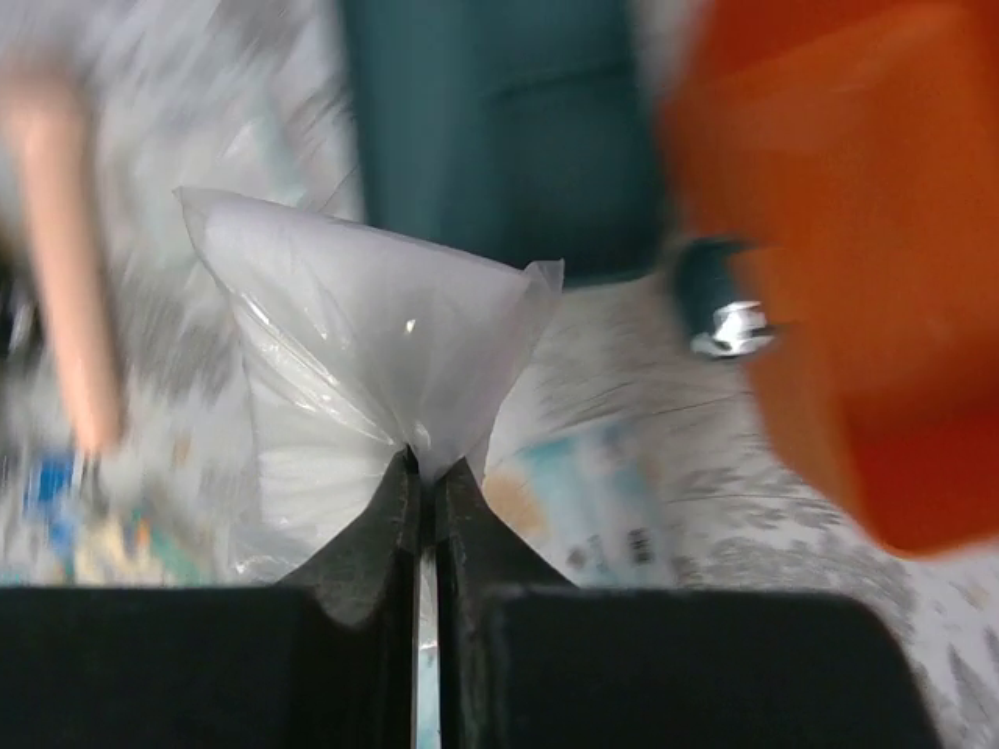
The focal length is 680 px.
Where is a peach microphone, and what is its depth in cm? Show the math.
Position in the image: (39, 100)
Edge pixels: (36, 68), (84, 453)
Span in the image = √((84 - 36)² + (453 - 68)²) = 388 px
Actual span ≈ 22.3 cm
Depth = focal length × actual span / span in the image = 680 × 22.3 / 388 = 39.1 cm
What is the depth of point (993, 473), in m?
0.266
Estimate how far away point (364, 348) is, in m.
0.146
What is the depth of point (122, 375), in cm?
42.4
